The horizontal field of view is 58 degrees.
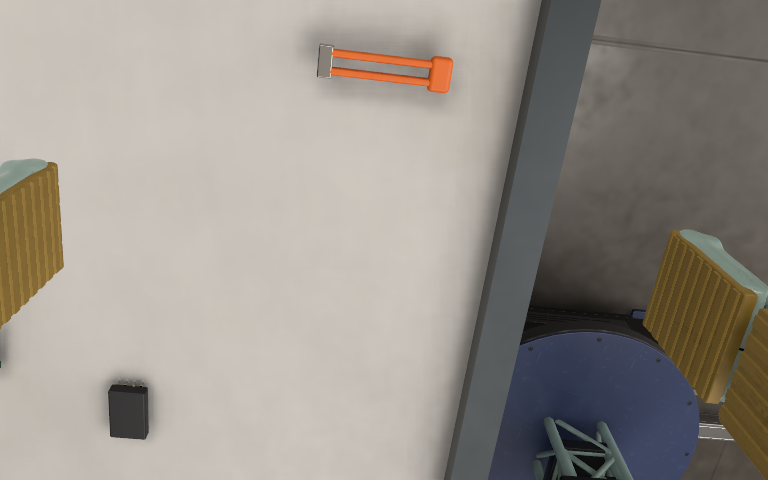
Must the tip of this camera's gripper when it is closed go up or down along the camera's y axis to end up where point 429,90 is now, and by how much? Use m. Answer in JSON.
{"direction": "up", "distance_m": 0.095}

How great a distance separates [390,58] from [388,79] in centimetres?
1.3

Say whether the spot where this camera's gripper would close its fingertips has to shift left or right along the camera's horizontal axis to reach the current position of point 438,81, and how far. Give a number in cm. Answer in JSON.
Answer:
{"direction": "right", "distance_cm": 3.9}

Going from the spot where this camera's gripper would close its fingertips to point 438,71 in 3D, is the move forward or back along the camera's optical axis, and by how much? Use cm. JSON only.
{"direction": "forward", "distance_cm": 22.1}

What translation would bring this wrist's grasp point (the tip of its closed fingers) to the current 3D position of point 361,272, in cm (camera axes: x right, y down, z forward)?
(-1.2, 2.2, 30.3)

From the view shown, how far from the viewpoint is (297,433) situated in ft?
1.860

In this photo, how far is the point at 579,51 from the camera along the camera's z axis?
1.398 ft

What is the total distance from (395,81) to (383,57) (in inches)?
0.65

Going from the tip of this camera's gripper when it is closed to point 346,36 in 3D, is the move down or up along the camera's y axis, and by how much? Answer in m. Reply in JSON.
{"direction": "up", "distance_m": 0.131}

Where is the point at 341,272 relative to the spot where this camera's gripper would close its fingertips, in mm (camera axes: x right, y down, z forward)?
(-26, 22, 303)

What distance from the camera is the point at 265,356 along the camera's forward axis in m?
0.536

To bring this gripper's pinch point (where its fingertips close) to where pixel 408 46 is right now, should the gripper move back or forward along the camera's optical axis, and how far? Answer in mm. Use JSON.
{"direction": "forward", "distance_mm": 238}

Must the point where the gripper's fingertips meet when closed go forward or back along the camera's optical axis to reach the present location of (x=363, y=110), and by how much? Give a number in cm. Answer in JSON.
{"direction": "forward", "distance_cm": 25.4}

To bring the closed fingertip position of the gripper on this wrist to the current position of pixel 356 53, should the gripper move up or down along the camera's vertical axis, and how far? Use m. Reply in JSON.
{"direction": "up", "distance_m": 0.116}

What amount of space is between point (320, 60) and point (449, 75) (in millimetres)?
80

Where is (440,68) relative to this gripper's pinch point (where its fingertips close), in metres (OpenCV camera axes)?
(0.040, -0.107, 0.221)

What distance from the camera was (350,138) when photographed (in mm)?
467

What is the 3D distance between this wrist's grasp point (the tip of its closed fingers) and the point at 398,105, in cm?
27.0

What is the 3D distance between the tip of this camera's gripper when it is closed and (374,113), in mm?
269

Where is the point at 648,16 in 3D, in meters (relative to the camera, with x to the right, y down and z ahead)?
(0.471, -0.398, 1.234)
